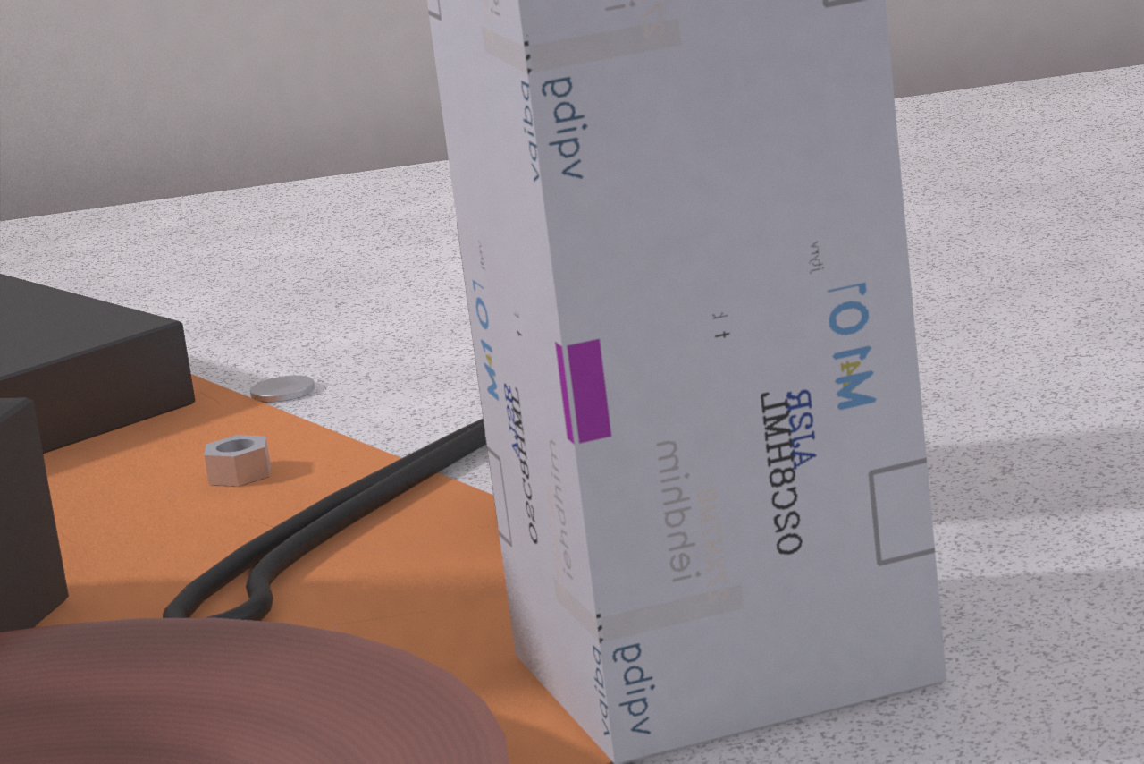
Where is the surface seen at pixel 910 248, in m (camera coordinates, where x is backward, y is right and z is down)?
(-0.940, 0.105, -0.041)

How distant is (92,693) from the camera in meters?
0.639

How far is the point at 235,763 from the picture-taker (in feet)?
1.998

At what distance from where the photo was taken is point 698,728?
60.4cm

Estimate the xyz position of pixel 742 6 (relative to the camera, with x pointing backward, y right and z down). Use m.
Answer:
(-0.569, 0.032, -0.070)

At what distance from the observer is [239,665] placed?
63.6 cm

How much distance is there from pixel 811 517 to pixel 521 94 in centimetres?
10.4

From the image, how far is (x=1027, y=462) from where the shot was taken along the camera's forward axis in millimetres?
742

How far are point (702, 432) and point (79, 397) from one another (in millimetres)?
306

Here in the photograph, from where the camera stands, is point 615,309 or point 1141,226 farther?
point 1141,226

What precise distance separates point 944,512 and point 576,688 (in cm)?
13.5

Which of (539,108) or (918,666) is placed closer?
(539,108)

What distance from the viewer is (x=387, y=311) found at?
943mm

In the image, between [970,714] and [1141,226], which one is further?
[1141,226]

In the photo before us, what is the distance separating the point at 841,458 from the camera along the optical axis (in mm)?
599

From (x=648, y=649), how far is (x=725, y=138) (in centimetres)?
10.2

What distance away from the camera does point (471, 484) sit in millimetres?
776
